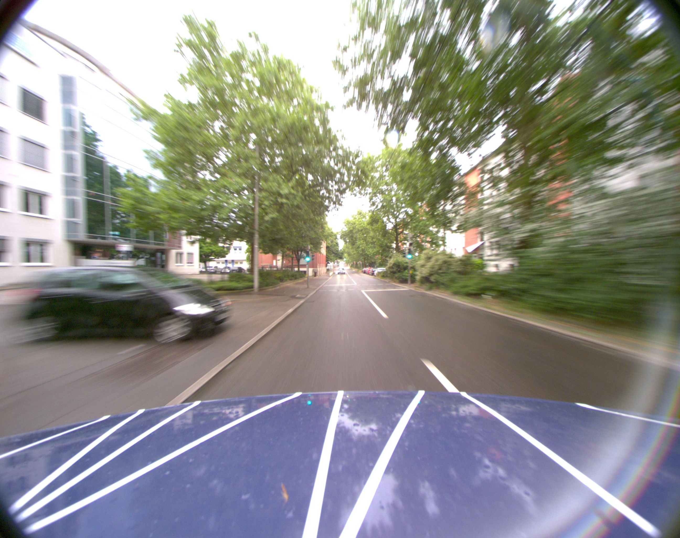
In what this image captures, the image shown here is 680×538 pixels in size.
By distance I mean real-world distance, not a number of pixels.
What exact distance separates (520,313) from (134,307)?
9627mm

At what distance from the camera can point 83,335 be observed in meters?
4.65

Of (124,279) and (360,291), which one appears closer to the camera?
(124,279)

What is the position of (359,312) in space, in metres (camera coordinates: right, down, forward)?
(0.69, 1.55, 9.04)

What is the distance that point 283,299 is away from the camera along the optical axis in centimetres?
1295

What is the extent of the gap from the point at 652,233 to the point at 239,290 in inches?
589

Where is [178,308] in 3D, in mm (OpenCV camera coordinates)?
(-3328, 747, 4877)

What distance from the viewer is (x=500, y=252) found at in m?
7.66

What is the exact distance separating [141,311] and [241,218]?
9.74 meters

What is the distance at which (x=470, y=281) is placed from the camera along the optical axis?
10.4m

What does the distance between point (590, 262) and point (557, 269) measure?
1.58 meters

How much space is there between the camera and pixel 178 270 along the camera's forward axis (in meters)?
29.6

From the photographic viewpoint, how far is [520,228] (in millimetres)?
7113

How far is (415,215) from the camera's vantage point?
2632 centimetres

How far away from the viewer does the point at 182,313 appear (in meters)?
4.94

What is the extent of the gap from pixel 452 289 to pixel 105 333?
11.8 metres

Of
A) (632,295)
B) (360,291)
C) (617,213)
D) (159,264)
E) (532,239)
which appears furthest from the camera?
(159,264)

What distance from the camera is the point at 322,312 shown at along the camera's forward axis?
9338 millimetres

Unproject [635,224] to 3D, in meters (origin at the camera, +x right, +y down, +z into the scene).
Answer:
(5.83, -0.93, 4.72)

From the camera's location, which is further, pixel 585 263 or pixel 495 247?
pixel 495 247

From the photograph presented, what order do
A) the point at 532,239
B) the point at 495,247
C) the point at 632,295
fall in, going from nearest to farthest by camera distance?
the point at 632,295, the point at 532,239, the point at 495,247

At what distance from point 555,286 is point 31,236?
27285 millimetres

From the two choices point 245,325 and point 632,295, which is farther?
point 245,325
